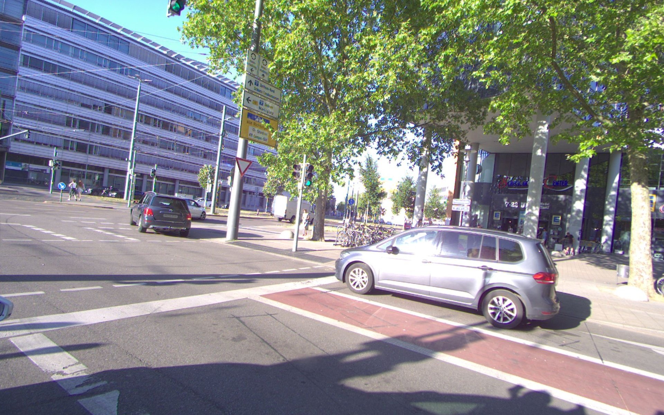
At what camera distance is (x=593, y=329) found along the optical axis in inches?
260

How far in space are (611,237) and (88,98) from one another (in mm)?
67979

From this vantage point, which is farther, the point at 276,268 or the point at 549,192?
the point at 549,192

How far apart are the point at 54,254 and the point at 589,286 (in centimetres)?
1611

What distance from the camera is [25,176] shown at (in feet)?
159

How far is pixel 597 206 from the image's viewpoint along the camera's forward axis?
3270cm

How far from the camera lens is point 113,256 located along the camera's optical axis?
809 centimetres

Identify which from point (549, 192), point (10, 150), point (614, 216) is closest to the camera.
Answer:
point (614, 216)

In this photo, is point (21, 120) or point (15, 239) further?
point (21, 120)

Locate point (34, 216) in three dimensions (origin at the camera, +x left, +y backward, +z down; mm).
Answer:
(12667, -14468, -23)

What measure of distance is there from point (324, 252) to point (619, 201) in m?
32.9

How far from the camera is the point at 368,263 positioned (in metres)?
7.16

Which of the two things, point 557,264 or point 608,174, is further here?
point 608,174

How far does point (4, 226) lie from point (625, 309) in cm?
1767

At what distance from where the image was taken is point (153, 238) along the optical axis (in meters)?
12.4

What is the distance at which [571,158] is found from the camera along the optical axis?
36.3 ft

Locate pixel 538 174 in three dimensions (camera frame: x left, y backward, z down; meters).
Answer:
(-13.50, -22.45, -2.67)

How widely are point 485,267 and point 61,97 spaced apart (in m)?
62.1

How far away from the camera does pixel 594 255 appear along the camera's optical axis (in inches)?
1096

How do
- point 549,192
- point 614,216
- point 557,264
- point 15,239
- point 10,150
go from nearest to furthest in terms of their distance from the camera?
point 557,264 → point 15,239 → point 614,216 → point 549,192 → point 10,150

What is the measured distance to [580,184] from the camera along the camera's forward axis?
26.9 m

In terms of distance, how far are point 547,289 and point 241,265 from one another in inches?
275

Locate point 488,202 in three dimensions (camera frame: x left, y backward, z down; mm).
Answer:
(-17281, -38070, -1512)
